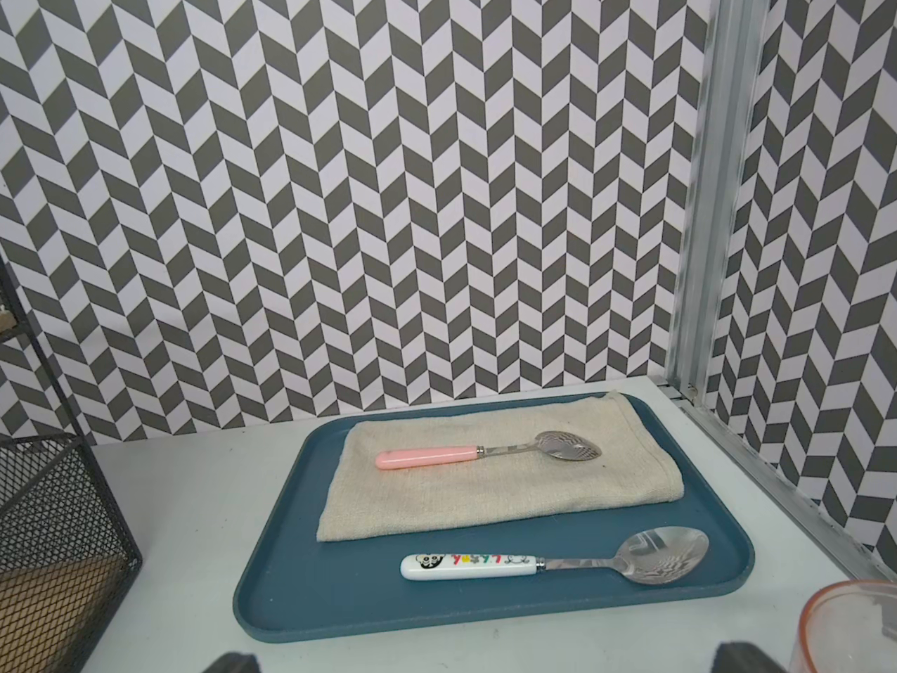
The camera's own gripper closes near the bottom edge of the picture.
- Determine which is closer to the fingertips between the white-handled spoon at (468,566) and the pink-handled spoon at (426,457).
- the white-handled spoon
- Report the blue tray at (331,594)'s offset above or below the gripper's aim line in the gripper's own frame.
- down by 0.148 metres
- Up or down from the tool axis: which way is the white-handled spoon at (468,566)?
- down
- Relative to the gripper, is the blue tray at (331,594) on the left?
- yes
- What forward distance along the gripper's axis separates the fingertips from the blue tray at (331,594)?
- 0.143 metres
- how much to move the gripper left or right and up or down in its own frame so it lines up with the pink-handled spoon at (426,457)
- left by 0.015 metres, down by 0.134 metres
